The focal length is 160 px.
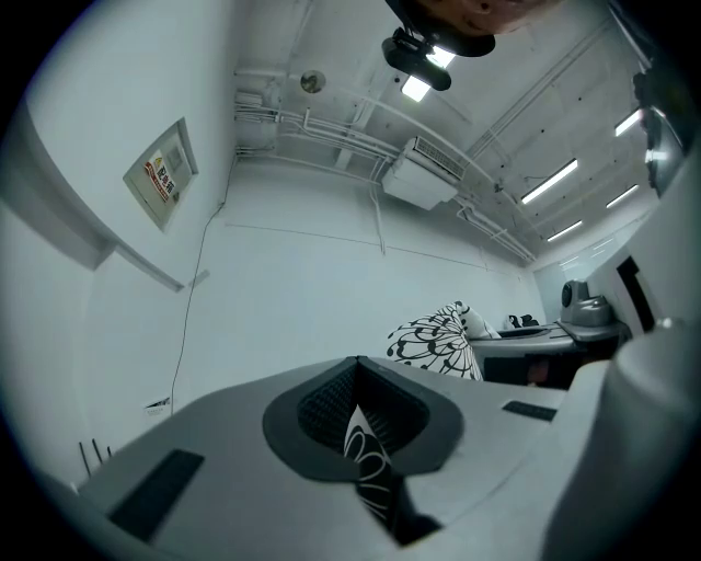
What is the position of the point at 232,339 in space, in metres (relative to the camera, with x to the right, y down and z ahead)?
(-0.835, 0.429, 0.971)

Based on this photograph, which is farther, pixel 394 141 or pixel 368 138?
pixel 394 141

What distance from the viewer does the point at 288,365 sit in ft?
3.467

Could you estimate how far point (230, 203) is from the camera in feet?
4.145

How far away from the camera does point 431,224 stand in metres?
2.285

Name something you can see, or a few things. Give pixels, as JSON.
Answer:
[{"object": "cushion", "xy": [370, 465]}]

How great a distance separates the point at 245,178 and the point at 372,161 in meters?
1.575

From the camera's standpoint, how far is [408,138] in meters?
1.635

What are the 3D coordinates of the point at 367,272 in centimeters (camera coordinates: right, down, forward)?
(13.7, -5.0, 156.6)

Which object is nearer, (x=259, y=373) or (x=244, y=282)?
(x=259, y=373)

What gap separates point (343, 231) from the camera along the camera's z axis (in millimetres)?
1624

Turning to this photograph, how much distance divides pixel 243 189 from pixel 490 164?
3559mm

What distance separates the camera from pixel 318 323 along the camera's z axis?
4.068 feet

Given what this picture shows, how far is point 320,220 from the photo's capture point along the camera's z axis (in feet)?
5.135

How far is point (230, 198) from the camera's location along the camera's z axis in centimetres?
127.5

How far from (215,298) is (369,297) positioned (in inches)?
49.16

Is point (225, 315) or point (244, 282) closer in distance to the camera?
point (225, 315)

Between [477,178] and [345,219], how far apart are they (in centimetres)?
261.1
